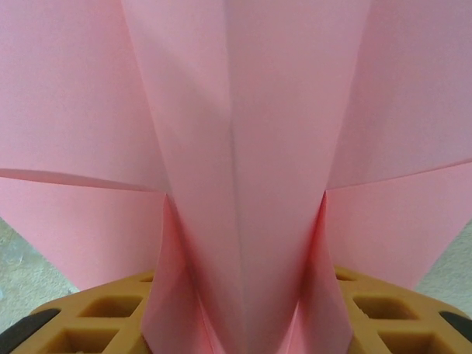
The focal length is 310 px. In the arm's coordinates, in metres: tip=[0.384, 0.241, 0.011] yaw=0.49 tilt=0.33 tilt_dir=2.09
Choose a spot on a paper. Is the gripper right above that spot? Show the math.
Paper: at (238, 99)
Spot straight below the gripper: (248, 276)
Offset right in the image ~ -0.001 m
Offset up in the image ~ 0.051 m
Image right, in the arm's axes = (cos(yaw), sin(yaw)) = (cos(0.49), sin(0.49)) = (0.882, 0.471)
Image up, in the arm's axes = (-sin(yaw), cos(yaw)) = (-0.471, 0.882)
Move = offset right * image right + offset up * image up = -0.001 * (0.882, 0.471) + 0.051 * (-0.471, 0.882) = (-0.025, 0.045) m
Goal = tip + move = (0.384, 0.241) + (-0.025, 0.045) = (0.359, 0.286) m
Distance to move = sqrt((-0.025)**2 + 0.045**2) = 0.051 m
Lined up (within 0.02 m)? 0.051 >= 0.02, so no
